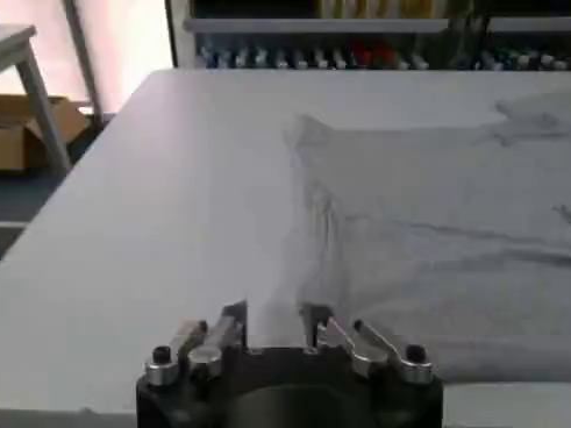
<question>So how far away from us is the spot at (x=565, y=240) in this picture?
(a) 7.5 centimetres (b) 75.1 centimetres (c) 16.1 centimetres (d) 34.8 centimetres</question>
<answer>d</answer>
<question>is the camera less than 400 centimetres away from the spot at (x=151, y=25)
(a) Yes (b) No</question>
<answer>a</answer>
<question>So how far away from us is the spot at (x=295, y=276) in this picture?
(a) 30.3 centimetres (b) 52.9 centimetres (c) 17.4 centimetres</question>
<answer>a</answer>
